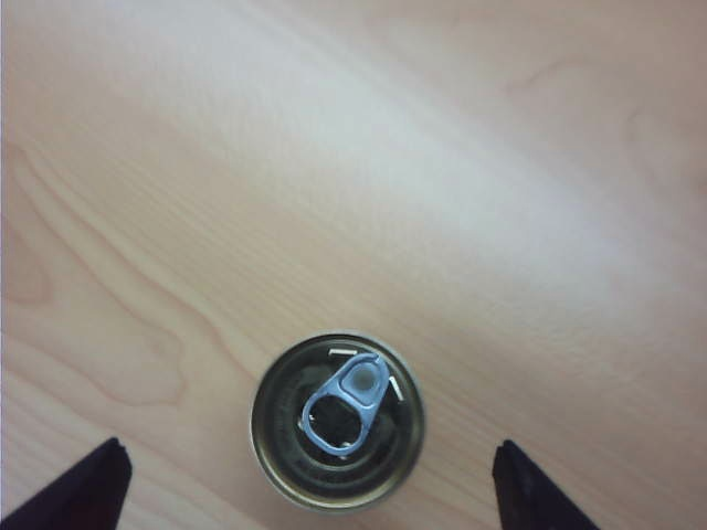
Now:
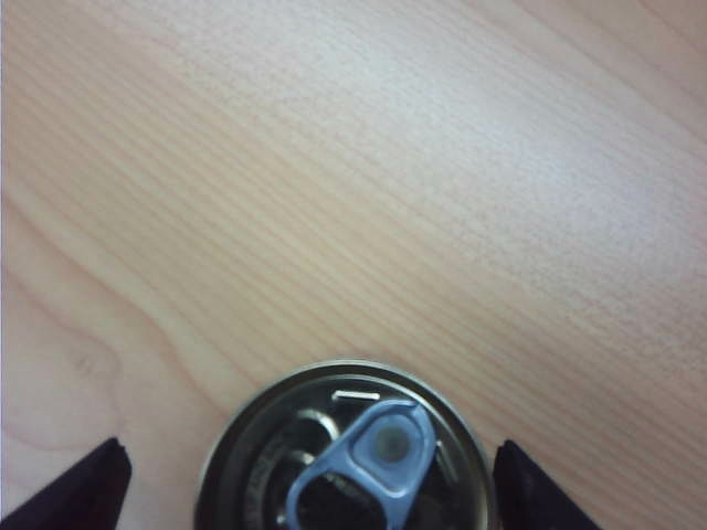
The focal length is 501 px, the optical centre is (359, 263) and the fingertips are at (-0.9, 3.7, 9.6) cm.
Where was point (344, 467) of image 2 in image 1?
[336, 392]
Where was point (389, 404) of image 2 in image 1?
[362, 356]
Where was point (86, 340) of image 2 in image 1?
[159, 331]
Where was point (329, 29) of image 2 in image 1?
[319, 128]
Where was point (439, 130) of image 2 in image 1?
[392, 193]
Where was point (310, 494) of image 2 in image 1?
[317, 408]
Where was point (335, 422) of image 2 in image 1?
[330, 368]
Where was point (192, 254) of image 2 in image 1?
[233, 275]
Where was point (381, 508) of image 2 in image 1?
[358, 415]
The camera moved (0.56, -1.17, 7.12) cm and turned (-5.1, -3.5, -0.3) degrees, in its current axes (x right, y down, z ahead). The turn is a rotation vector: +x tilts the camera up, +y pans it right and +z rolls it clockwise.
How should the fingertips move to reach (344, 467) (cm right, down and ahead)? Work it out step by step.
Match in image 1: (336, 392)
Lens distortion: small
Corrected for the turn = (336, 392) rotated by (5.1, 3.5, 0.3) degrees = (366, 345)
Shift in y = 345 - 467 = -122 px
Pixels from centre = 345 - 263 = 82 px
Depth = (focal length · move down - pixels from centre · move ahead) / shift = (501 · (-1.17) - 82 · 7.12) / (-122) = (-586.17 - 583.84) / (-122) = -1170.01 / (-122) = 9.6 cm
Right of the camera = (x - centre x) · depth / focal length = (344 - 359) · 9.6 / 501 = -0.3 cm
Down from the camera = (y - centre y) · depth / focal length = (467 - 263) · 9.6 / 501 = 3.9 cm
From the fingertips = (right, down, depth) - fingertips = (-0.3, 3.9, 9.6) - (-0.9, 3.7, 9.6) = (0.6, 0.2, 0.0) cm
Would closing now pinch that exact spot? yes
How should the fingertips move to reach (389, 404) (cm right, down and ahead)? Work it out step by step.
Match in image 1: (362, 356)
Lens distortion: small
Corrected for the turn = (362, 356) rotated by (5.1, 3.5, 0.3) degrees = (392, 311)
Shift in y = 311 - 404 = -93 px
Pixels from centre = 311 - 263 = 48 px
Depth = (focal length · move down - pixels from centre · move ahead) / shift = (501 · (-1.17) - 48 · 7.12) / (-93) = (-586.17 - 341.76) / (-93) = -927.93 / (-93) = 10.0 cm
Right of the camera = (x - centre x) · depth / focal length = (389 - 359) · 10.0 / 501 = 0.6 cm
Down from the camera = (y - centre y) · depth / focal length = (404 - 263) · 10.0 / 501 = 2.8 cm
From the fingertips = (right, down, depth) - fingertips = (0.6, 2.8, 10.0) - (-0.9, 3.7, 9.6) = (1.5, -0.9, 0.4) cm
Would closing now pinch that exact spot? maybe
